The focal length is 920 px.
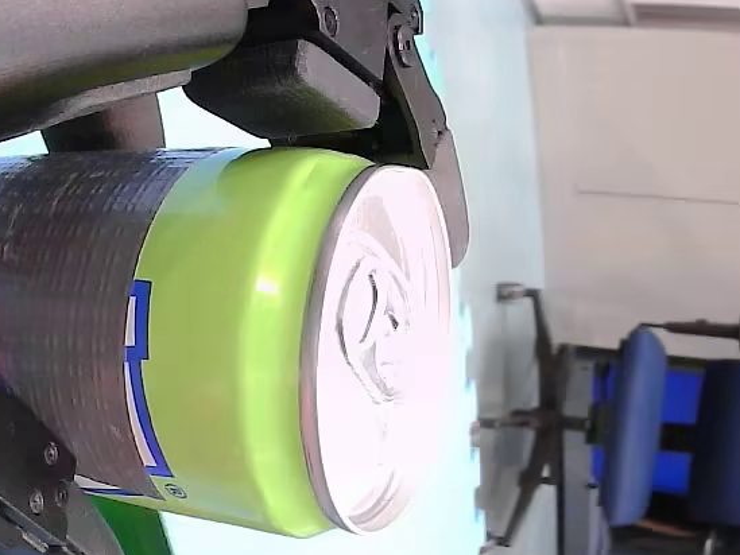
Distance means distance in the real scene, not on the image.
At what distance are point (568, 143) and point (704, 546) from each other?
1.154 m

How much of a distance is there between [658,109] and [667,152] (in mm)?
121

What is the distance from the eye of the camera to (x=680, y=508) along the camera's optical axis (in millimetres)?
2953

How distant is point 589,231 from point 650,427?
0.653 m

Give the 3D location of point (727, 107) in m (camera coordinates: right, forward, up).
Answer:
(0.952, 2.177, 0.460)

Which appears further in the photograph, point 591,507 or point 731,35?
point 591,507

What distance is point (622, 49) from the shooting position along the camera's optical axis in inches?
89.52

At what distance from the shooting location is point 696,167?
2.284 m

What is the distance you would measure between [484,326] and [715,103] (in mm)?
873

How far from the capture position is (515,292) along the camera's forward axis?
7.326 ft

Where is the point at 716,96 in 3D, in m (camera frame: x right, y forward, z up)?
(0.924, 2.185, 0.488)

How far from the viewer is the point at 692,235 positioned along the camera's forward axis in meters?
2.353

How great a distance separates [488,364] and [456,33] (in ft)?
2.648

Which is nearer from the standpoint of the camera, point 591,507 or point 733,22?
point 733,22

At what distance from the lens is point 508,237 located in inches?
90.76

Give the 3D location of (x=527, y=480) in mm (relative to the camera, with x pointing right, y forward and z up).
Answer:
(416, 2300, -525)

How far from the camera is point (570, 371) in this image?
2519mm

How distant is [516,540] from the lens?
2537 mm

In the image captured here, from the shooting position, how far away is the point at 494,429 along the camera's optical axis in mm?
2271

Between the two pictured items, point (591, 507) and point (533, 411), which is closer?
point (533, 411)

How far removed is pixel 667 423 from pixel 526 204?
0.718 m
